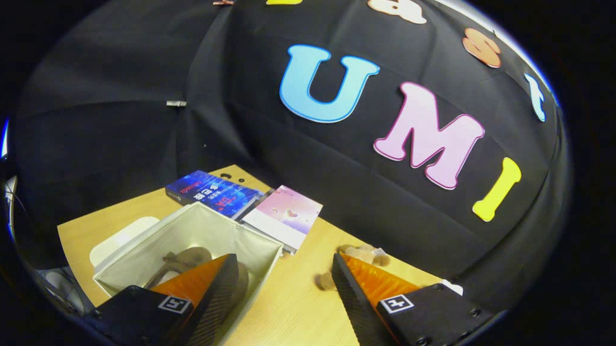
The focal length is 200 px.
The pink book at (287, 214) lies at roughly 20.7in from the camera.
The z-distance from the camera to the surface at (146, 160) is 29.2in.
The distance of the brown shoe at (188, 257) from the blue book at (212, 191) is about 11.8in.
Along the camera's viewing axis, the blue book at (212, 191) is 22.0in out.
